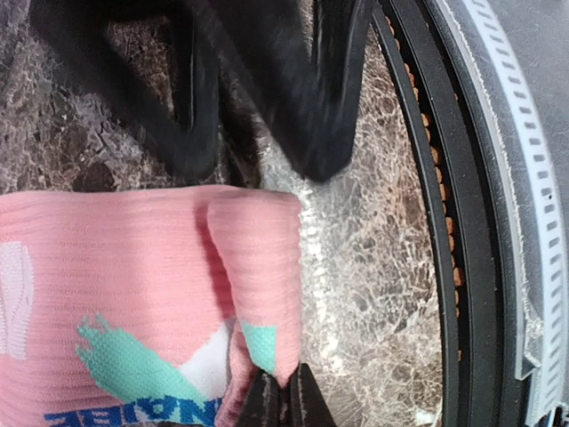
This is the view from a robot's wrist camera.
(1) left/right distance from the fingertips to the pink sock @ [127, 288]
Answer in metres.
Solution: Roughly 0.048m to the left for the pink sock @ [127, 288].
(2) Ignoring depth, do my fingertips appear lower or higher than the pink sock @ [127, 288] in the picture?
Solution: The fingertips are lower in the picture.
